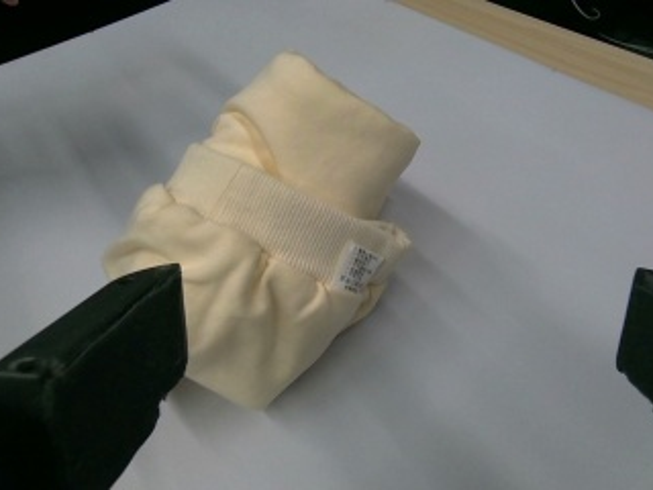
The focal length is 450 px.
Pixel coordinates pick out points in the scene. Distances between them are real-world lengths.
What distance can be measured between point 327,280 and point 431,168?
0.15 m

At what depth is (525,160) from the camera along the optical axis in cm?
28.0

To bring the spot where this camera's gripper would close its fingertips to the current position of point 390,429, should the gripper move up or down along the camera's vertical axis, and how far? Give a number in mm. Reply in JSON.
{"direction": "down", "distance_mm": 75}

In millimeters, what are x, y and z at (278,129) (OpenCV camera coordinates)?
(-19, -47, 183)

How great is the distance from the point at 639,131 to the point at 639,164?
0.107 feet

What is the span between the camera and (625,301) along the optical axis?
0.691 ft

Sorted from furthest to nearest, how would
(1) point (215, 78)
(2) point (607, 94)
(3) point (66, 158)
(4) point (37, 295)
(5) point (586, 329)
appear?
(1) point (215, 78) → (3) point (66, 158) → (2) point (607, 94) → (4) point (37, 295) → (5) point (586, 329)

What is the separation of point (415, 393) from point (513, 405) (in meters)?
0.04

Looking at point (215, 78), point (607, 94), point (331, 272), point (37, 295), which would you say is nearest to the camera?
point (331, 272)

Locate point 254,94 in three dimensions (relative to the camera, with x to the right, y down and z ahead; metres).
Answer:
(-0.030, -0.063, 0.189)

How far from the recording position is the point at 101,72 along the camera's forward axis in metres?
0.44

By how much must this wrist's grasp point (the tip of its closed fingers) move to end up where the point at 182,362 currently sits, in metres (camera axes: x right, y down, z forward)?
(-0.042, 0.014, -0.032)

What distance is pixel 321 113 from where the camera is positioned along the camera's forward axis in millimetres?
181

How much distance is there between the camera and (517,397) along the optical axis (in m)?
0.19

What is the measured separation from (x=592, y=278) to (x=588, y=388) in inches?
2.39

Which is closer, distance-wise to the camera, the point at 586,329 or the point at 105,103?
the point at 586,329

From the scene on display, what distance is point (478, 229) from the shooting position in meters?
0.25

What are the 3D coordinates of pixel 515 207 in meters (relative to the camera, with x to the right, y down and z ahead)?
(0.113, -0.023, 0.259)

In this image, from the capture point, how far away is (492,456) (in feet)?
0.59

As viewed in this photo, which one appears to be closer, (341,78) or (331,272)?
(331,272)

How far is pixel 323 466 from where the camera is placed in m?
0.19

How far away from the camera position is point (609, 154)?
0.27m

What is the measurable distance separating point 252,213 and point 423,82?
235mm

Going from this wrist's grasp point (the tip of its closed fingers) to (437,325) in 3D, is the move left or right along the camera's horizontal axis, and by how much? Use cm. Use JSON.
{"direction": "right", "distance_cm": 4.0}

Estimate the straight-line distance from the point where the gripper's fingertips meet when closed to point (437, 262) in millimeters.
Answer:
140

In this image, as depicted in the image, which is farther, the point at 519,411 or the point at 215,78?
the point at 215,78

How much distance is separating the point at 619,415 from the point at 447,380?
7.3cm
